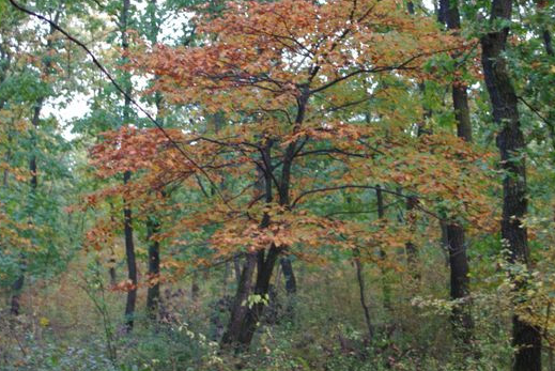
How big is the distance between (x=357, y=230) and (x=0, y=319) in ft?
22.5

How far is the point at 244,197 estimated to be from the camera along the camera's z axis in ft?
45.5

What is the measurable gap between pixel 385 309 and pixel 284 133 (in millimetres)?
4066

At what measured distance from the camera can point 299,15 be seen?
9364 millimetres

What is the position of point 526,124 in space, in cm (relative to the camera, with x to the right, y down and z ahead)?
(317, -77, 833)

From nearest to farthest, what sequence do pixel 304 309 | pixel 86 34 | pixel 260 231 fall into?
pixel 260 231 < pixel 304 309 < pixel 86 34

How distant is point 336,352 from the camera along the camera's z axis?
30.7 feet

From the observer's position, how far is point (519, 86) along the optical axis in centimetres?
908

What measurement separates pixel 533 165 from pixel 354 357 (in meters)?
4.24

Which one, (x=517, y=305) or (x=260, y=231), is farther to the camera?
(x=260, y=231)

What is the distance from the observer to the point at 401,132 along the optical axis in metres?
10.9

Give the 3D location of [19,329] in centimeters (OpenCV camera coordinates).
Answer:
(-401, 224, 1012)

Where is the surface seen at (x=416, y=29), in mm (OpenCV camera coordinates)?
(2121, -2381, 10003)

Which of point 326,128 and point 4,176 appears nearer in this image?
point 326,128

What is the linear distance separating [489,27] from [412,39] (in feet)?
7.78

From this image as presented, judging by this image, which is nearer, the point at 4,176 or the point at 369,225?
the point at 369,225

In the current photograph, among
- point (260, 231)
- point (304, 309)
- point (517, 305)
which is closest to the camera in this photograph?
point (517, 305)

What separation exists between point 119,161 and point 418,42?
4.72m

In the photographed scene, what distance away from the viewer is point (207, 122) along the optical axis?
1410 cm

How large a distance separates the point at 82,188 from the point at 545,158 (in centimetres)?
1327

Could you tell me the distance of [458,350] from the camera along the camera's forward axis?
29.9ft

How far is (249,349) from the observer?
11102mm

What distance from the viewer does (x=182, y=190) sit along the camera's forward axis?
15.6 m
